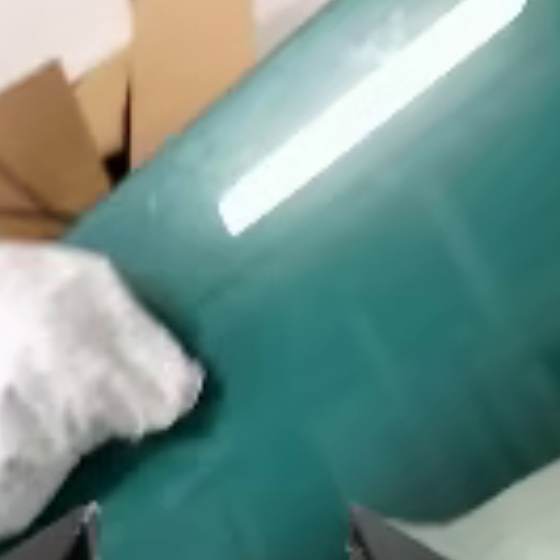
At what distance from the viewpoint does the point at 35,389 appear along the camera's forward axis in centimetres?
41.1

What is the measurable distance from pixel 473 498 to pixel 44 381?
0.609ft

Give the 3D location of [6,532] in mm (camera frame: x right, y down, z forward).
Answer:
(-131, 121, 445)

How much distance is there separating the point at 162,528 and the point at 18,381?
0.304 feet

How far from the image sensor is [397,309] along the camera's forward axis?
40.2cm

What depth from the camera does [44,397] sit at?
41.2 centimetres

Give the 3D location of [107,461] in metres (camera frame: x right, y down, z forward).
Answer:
(-0.084, 0.088, 0.460)

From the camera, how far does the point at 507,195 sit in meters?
0.396

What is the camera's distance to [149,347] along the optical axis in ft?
1.387

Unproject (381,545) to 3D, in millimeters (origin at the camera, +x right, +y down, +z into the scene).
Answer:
(16, 43, 154)

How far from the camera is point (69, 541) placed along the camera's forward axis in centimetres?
14.1

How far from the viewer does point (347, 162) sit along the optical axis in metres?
0.451

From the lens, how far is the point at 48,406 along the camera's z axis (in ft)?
1.353

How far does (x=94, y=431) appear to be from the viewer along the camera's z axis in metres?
0.420
